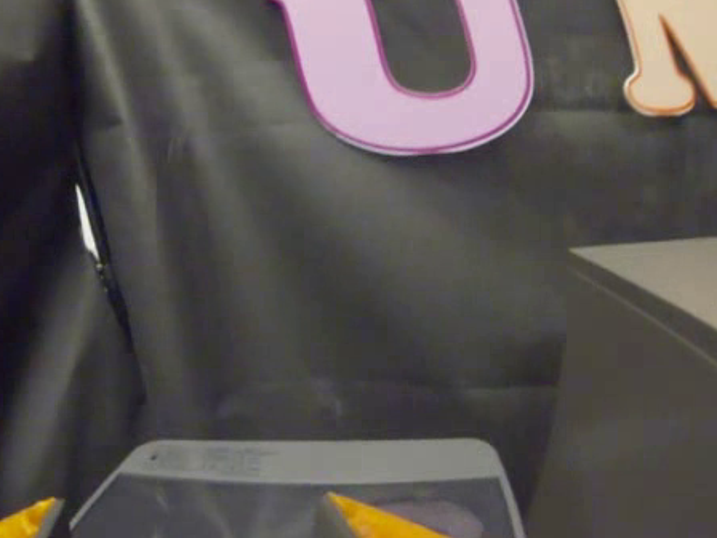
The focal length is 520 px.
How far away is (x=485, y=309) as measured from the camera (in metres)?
0.31

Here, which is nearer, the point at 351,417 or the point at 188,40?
the point at 188,40

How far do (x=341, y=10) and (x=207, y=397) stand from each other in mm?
289

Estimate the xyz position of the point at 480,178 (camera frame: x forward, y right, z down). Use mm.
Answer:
(291, 72, -58)

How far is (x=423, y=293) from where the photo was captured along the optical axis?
314 mm

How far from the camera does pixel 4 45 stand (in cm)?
24.6

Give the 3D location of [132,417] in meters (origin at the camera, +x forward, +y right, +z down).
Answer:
(0.330, -0.155, 0.121)

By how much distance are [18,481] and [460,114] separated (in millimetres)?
399

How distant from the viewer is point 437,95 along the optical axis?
0.918 ft

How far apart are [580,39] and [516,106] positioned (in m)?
0.07

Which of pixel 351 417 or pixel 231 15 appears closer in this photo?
pixel 231 15

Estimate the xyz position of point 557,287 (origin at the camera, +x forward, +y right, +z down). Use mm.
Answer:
(304, 123, 11)

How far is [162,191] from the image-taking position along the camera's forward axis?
30.3cm

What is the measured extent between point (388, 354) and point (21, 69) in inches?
12.29

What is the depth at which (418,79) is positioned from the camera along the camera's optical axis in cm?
28.0

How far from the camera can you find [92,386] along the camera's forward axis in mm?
314

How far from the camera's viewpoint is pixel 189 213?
1.008 ft

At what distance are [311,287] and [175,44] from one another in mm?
190

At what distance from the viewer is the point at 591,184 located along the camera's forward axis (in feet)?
0.93

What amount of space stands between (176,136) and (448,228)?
0.567 feet
